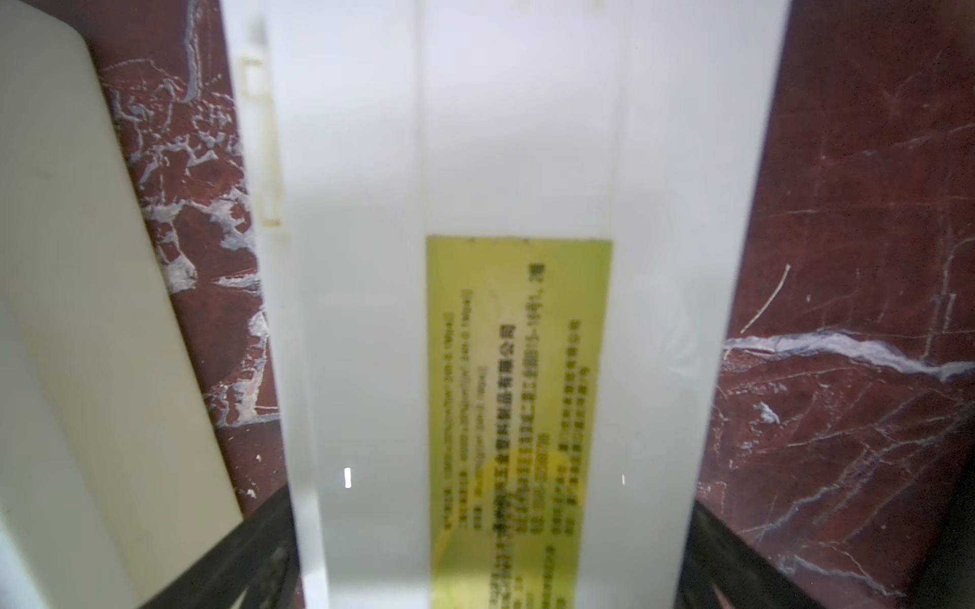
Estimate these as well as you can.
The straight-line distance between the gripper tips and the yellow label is 64 mm.
